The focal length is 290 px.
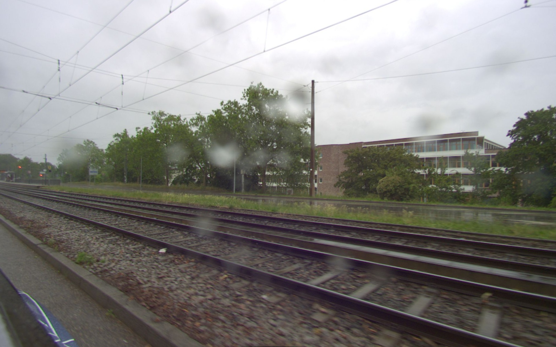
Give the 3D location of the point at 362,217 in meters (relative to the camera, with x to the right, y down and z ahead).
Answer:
(2.98, 1.46, 9.72)

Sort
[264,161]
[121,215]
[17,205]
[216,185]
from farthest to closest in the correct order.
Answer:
1. [216,185]
2. [264,161]
3. [17,205]
4. [121,215]

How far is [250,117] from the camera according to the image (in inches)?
1458

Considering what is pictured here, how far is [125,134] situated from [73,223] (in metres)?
57.6

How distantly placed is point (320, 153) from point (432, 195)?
14579mm

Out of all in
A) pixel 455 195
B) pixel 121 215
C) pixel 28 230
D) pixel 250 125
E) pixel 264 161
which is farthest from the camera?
pixel 264 161

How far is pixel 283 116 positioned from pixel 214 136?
1355 cm

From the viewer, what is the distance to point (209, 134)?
128 ft

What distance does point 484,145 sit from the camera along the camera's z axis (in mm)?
69193

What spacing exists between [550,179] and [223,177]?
1470 inches

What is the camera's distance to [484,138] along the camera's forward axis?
2664 inches

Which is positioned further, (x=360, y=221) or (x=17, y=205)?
(x=17, y=205)

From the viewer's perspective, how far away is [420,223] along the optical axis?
8468 mm

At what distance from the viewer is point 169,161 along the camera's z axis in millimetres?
49228

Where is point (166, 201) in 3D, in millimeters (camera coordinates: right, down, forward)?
(-6688, 1743, 17985)

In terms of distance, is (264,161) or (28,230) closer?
(28,230)

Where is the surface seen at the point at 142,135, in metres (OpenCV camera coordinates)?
(-27.65, -7.65, 60.82)

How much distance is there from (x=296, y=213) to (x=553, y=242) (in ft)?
24.1

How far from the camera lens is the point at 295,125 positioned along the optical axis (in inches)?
1381

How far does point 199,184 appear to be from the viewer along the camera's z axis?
5207 cm

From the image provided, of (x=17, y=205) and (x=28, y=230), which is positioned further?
(x=17, y=205)

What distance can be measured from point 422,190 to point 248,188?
2299cm

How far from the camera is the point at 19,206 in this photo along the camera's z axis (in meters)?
15.5
